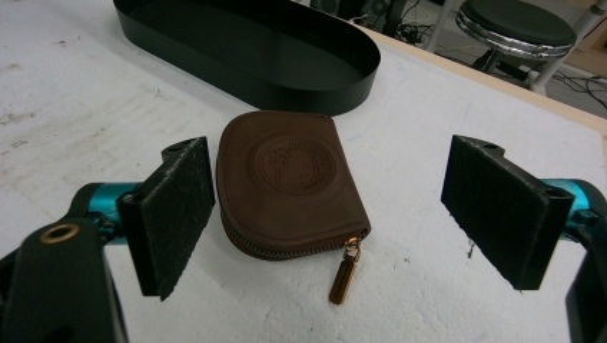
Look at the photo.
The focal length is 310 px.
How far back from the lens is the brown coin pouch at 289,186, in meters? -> 0.181m
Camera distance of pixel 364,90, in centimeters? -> 27.9cm
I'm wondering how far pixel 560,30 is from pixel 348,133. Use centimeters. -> 95.4cm
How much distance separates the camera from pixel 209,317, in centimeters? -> 15.4cm
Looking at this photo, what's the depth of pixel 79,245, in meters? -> 0.061m
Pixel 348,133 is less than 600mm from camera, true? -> Yes
